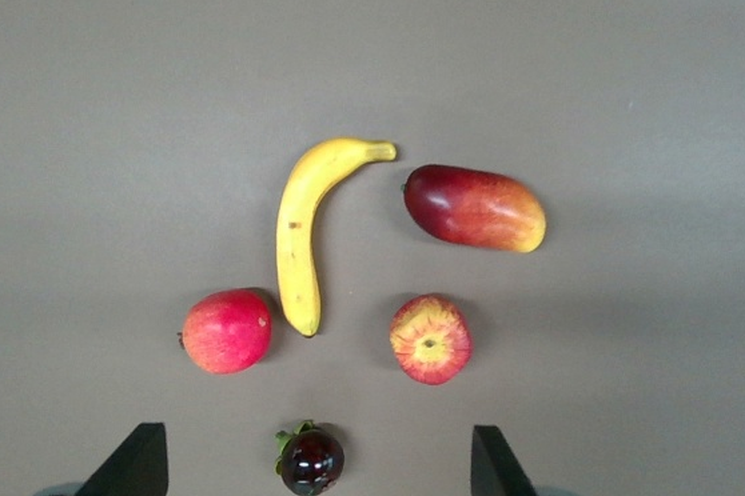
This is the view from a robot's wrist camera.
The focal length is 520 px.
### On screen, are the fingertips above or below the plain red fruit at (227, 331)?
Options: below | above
below

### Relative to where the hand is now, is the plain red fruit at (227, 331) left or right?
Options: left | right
left

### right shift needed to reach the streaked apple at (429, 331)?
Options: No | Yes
Yes

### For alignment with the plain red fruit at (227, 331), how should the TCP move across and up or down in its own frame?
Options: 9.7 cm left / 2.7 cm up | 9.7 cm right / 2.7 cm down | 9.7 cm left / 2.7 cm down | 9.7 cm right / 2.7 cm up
9.7 cm left / 2.7 cm down

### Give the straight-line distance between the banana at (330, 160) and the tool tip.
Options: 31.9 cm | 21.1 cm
31.9 cm

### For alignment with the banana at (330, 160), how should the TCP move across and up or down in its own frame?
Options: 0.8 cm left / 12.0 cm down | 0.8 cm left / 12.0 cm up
0.8 cm left / 12.0 cm up

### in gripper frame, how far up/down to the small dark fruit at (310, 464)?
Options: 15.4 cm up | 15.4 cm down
15.4 cm down

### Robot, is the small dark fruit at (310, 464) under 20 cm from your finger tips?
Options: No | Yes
No

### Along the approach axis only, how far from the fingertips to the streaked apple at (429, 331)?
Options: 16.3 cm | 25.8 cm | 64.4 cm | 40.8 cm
25.8 cm

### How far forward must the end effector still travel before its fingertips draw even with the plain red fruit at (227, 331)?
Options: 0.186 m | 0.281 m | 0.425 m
0.281 m

